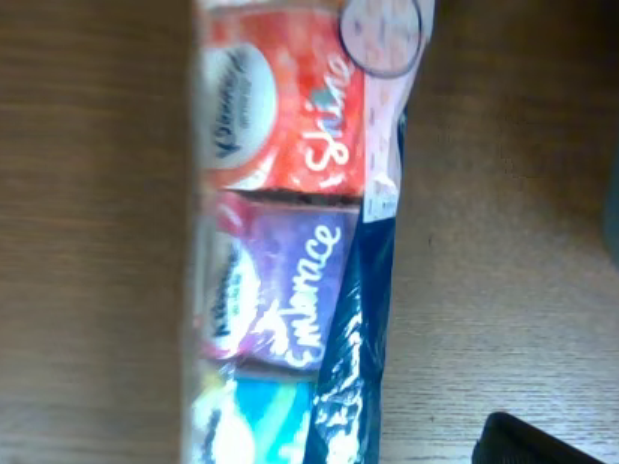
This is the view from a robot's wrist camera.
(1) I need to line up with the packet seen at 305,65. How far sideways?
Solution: Probably 2 centimeters to the right.
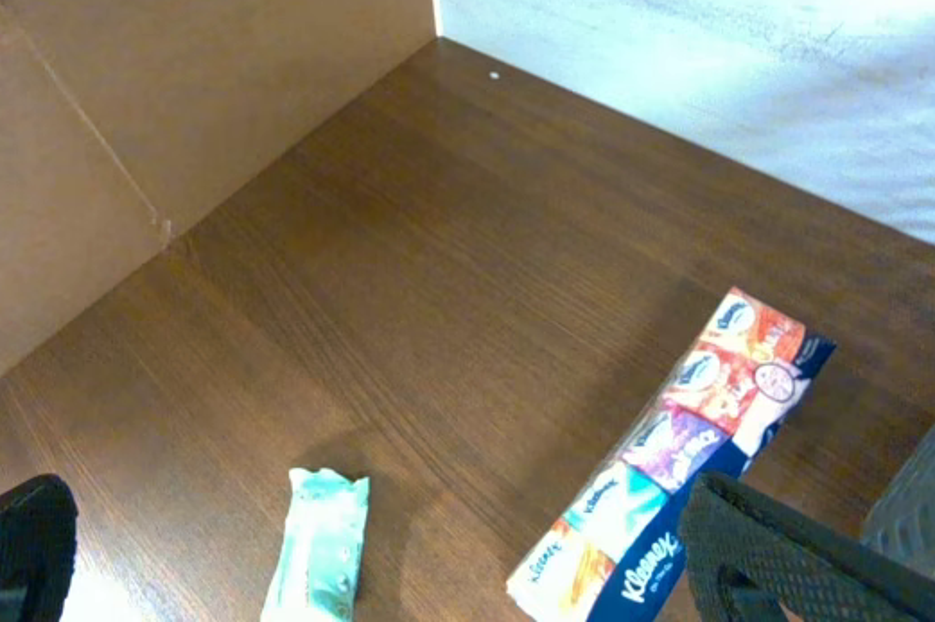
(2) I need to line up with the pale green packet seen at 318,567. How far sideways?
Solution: Probably 5 centimeters to the left.
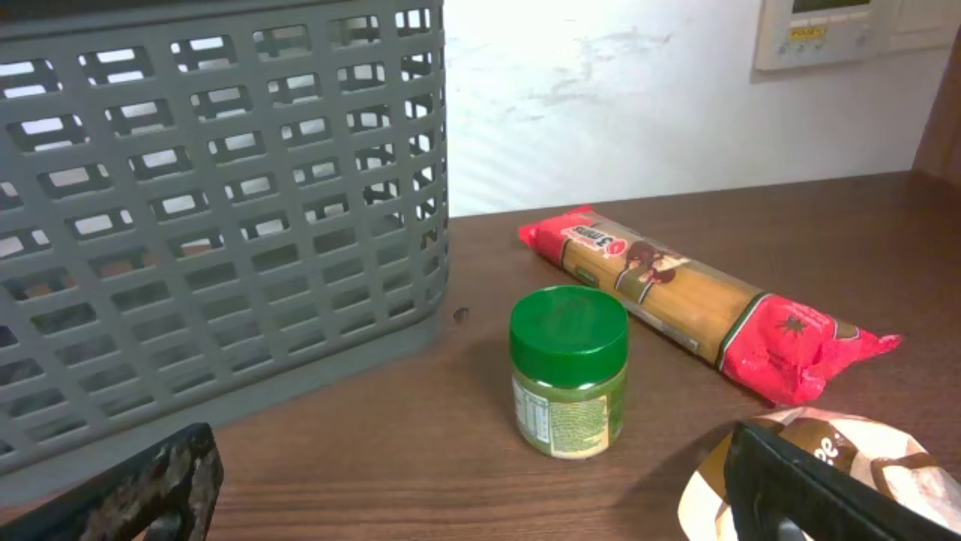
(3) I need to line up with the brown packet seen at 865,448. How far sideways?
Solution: Probably 19 centimeters to the right.
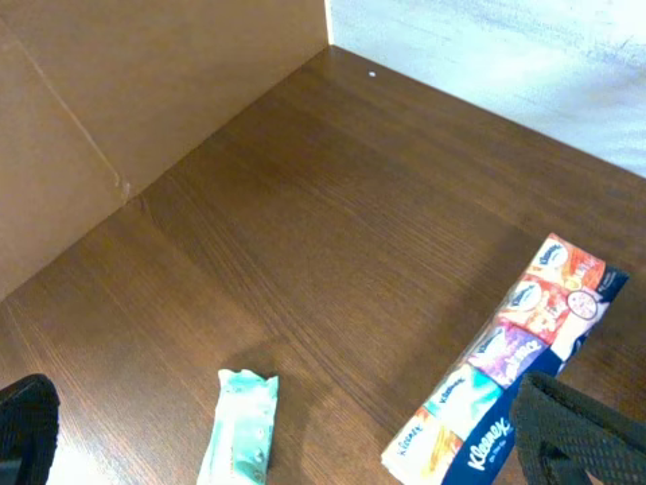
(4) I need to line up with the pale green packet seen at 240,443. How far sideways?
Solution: Probably 5 centimeters to the left.
